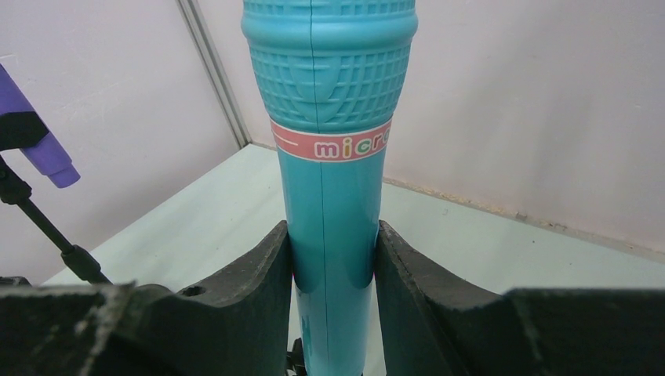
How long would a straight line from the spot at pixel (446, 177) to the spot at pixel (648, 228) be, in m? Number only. 0.258
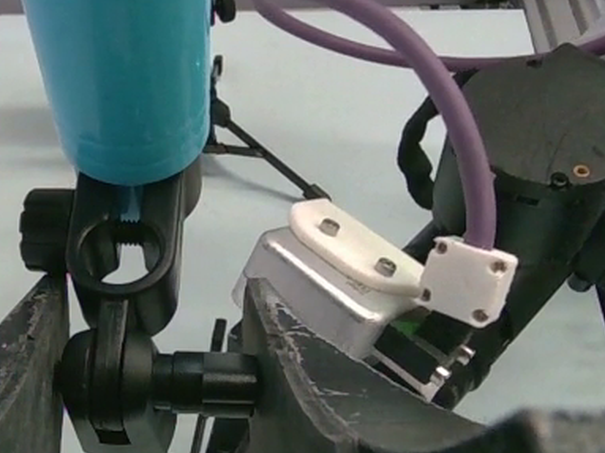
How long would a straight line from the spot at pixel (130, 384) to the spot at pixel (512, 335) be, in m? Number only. 0.206
